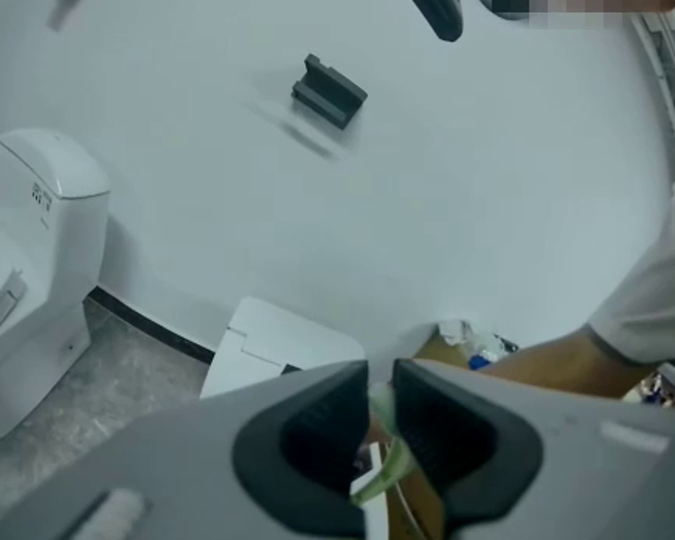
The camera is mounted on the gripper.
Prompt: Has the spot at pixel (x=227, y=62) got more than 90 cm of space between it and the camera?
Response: No

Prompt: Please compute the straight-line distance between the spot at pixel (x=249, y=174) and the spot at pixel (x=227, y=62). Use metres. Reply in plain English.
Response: From the spot at pixel (x=249, y=174) to the spot at pixel (x=227, y=62) it is 0.314 m.

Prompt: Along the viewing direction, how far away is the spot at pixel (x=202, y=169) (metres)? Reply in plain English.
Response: The spot at pixel (x=202, y=169) sits 0.614 m from the camera.

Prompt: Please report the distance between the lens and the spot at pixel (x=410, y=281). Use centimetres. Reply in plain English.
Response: The range from the camera to the spot at pixel (x=410, y=281) is 81.6 cm.

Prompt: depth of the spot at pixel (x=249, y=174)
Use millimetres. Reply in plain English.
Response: In camera coordinates, the spot at pixel (x=249, y=174) has a depth of 625 mm.

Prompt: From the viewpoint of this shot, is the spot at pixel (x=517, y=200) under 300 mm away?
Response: No

